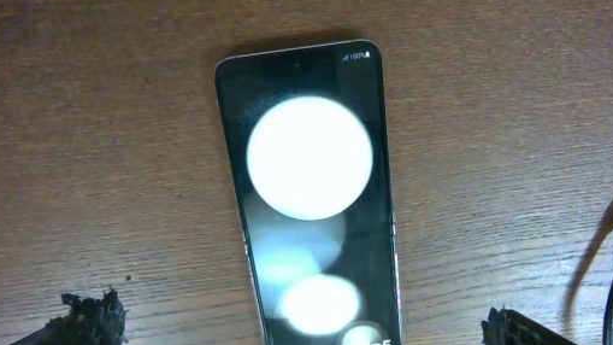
Give me the range from the camera to the point at column 125, row 158.
A: 18.7 centimeters B: 31.1 centimeters C: 11.3 centimeters D: 51.8 centimeters
Answer:
A
How much is the distance from the point at column 425, row 191 to the point at column 446, row 241?
A: 3.0 centimeters B: 5.3 centimeters
Answer:
A
What is the true 3D distance from the point at column 423, row 138 to the point at column 369, row 309?
A: 9.1 centimeters B: 5.0 centimeters
Answer:
A
How far into the scene is the point at column 446, row 241, counting from the camera?
A: 29.6 centimeters B: 19.7 centimeters
Answer:
B
Compute the norm of the vector from the point at column 125, row 158 to the point at column 528, row 23.
A: 9.8 centimeters B: 19.5 centimeters
Answer:
B
